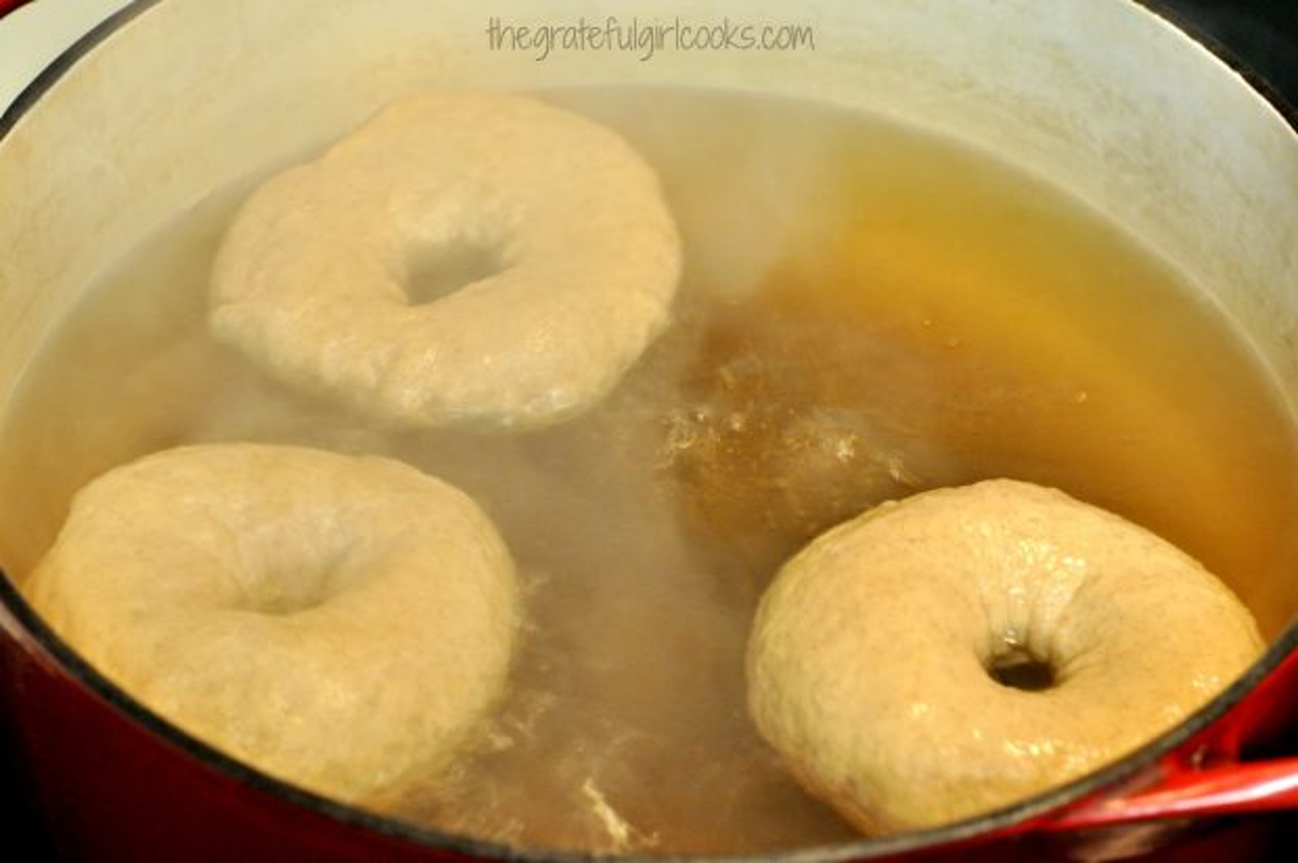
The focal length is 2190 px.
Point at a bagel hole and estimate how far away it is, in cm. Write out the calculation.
Location: (449, 269)
Endpoints: (405, 285), (501, 252)
Apparent span = √((501 − 405)² + (285 − 252)²) = 102 px
Real span ≈ 2.4 cm
Distance from the camera = focal length × real span / apparent span = 2190 × 2.4 / 102 = 51.5 cm
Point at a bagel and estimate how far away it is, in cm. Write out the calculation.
Location: (945, 639)
Endpoints: (752, 694), (1242, 606)
Apparent span = √((1242 − 752)² + (694 − 606)²) = 498 px
Real span ≈ 9.7 cm
Distance from the camera = focal length × real span / apparent span = 2190 × 9.7 / 498 = 42.7 cm
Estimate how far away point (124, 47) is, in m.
0.50
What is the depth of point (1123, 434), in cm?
49.5
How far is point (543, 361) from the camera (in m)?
0.48
